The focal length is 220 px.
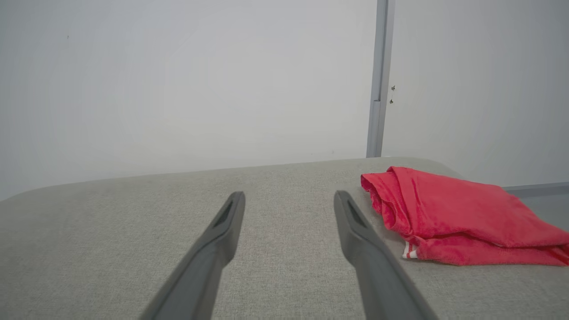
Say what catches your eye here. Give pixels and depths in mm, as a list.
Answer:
- garment [453, 213]: 255 mm
- post [378, 80]: 616 mm

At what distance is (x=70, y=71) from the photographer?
1.840 ft

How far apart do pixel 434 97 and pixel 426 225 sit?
58.9 cm

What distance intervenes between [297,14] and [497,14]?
0.571 meters

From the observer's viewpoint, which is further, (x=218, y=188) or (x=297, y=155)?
(x=297, y=155)

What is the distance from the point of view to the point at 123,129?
63.4 cm

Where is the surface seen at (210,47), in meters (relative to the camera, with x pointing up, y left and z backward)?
(0.287, 0.184, -0.551)

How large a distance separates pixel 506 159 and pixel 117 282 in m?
1.145

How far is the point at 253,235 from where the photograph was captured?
0.929ft

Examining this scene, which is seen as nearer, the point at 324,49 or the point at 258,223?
the point at 258,223

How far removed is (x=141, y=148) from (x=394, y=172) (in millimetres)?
685

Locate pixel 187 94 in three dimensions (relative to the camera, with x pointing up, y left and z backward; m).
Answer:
(0.181, 0.261, -0.599)

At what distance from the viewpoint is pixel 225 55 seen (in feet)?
1.839

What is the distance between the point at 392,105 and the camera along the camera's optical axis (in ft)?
2.213

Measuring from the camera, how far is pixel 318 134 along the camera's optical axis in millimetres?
656

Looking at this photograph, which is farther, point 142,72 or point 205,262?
point 142,72

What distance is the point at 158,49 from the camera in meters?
0.548

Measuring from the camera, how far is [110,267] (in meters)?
0.261
